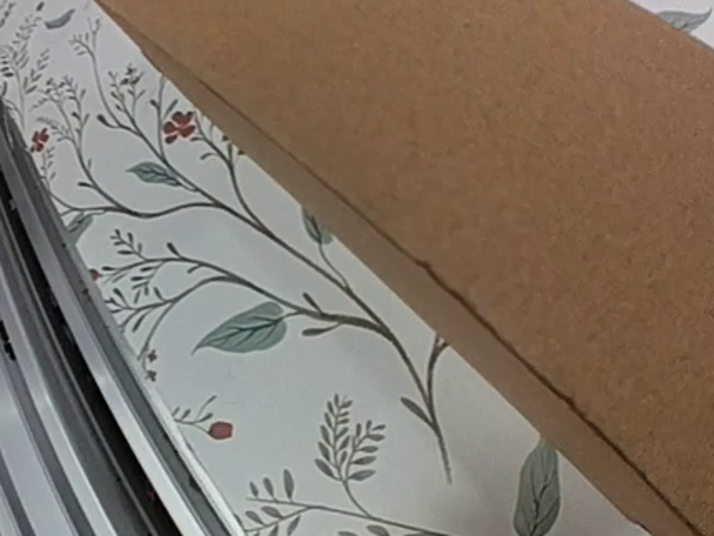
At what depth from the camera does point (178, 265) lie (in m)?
0.193

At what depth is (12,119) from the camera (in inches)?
10.51

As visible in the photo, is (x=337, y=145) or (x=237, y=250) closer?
(x=337, y=145)

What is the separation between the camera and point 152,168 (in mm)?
212

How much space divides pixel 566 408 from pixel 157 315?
0.529ft

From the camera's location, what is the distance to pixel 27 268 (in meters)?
0.227

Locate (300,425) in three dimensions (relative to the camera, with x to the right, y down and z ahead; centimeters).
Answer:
(-1.6, 4.6, 16.1)

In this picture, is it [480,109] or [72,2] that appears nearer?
[480,109]

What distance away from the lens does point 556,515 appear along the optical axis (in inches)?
5.17

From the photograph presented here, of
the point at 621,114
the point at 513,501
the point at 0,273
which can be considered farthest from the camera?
the point at 0,273

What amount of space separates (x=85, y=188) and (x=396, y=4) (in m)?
0.188

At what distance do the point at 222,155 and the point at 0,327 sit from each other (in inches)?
5.17

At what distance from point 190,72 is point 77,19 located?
0.253 meters

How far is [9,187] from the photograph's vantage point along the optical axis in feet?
0.819

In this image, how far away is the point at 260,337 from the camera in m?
0.174

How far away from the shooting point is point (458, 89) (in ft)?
0.235

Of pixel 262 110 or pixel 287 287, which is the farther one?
pixel 287 287

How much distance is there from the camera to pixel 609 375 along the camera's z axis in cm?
5.4

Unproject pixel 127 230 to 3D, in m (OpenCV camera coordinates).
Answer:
(-0.088, -0.015, 0.206)

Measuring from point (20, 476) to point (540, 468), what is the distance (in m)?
0.190

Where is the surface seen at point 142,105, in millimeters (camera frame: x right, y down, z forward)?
(-92, -71, 227)

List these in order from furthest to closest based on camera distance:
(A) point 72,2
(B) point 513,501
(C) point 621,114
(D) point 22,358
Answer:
1. (A) point 72,2
2. (D) point 22,358
3. (B) point 513,501
4. (C) point 621,114

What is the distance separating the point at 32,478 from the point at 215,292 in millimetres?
108
